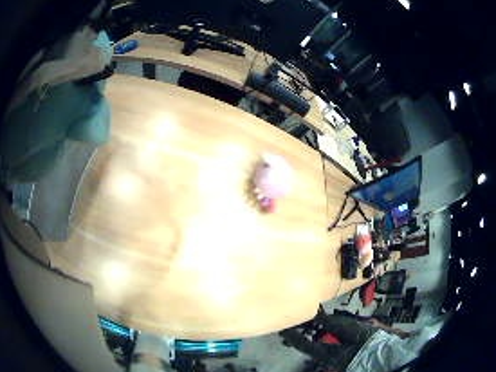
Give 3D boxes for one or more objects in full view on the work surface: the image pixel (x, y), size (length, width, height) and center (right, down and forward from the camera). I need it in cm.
pink plush toy: [273, 176]; [12.2, 9.8, 9.2]; [5.3, -0.5, 37.2] cm

